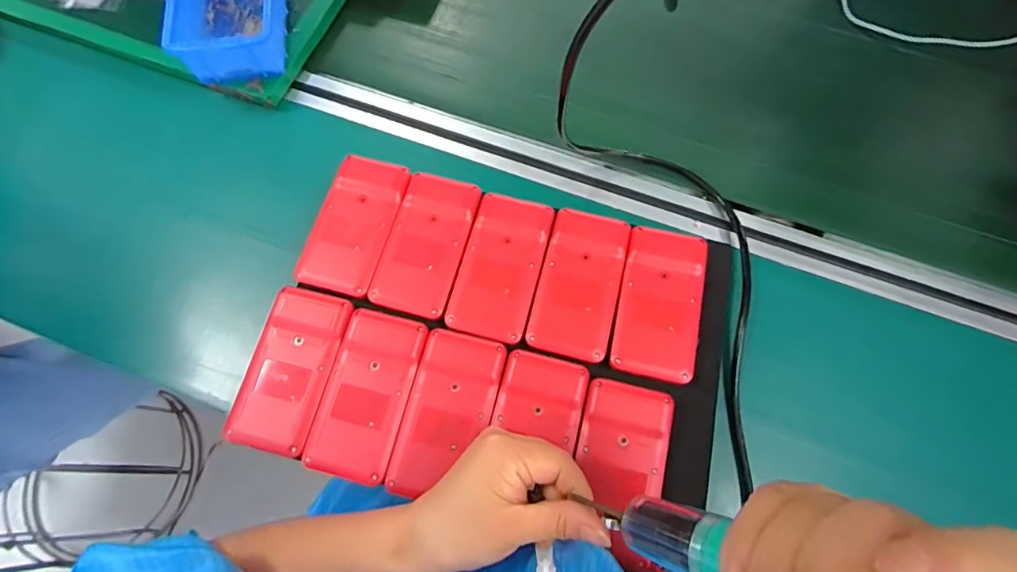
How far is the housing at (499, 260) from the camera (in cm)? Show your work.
Opposite edges: (518, 199), (480, 336)
Real size: about 11.4 cm
Size in pixels = sqrt((518 - 480)^2 + (336 - 199)^2) = 142 px
Focal length: about 500 px
Distance from the camera = focal length * real size / size in pixels = 500 * 11.4 / 142 = 40.1 cm
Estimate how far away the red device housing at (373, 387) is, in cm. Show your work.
Opposite edges: (388, 315), (340, 477)
Real size: about 12.5 cm
Size in pixels = sqrt((388 - 340)^2 + (477 - 315)^2) = 169 px
Distance from the camera = focal length * real size / size in pixels = 500 * 12.5 / 169 = 37.0 cm
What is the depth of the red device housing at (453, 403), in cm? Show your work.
Opposite edges: (464, 334), (416, 497)
Real size: about 12.4 cm
Size in pixels = sqrt((464 - 416)^2 + (497 - 334)^2) = 170 px
Distance from the camera = focal length * real size / size in pixels = 500 * 12.4 / 170 = 36.5 cm
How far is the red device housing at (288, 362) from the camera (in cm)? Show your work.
Opposite edges: (316, 291), (259, 449)
Real size: about 12.6 cm
Size in pixels = sqrt((316 - 259)^2 + (449 - 291)^2) = 168 px
Distance from the camera = focal length * real size / size in pixels = 500 * 12.6 / 168 = 37.5 cm
